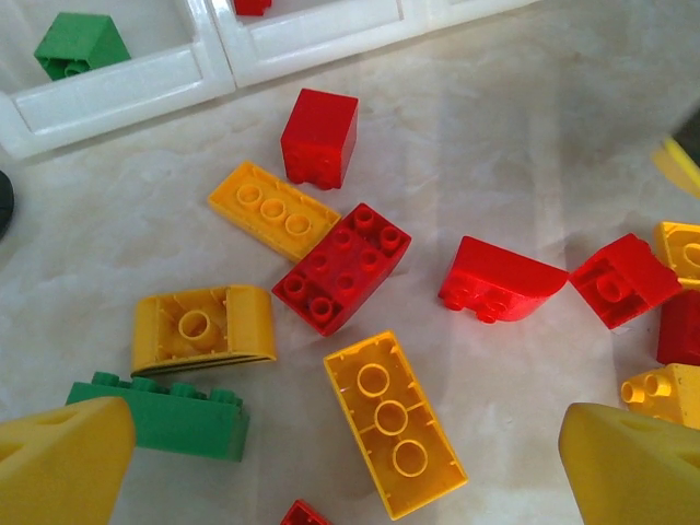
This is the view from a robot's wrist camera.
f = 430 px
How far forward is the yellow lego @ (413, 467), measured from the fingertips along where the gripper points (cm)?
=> 4.2 cm in the pointing direction.
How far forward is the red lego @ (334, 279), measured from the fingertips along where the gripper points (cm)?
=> 10.2 cm in the pointing direction.
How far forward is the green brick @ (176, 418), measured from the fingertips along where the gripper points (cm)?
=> 4.7 cm in the pointing direction.
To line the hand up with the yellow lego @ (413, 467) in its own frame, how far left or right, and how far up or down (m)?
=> Shift 0.026 m right and 0.066 m down.
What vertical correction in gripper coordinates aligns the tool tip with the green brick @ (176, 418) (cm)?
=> Go 4.7 cm down.
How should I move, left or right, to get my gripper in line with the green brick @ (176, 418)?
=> Left, no doubt.
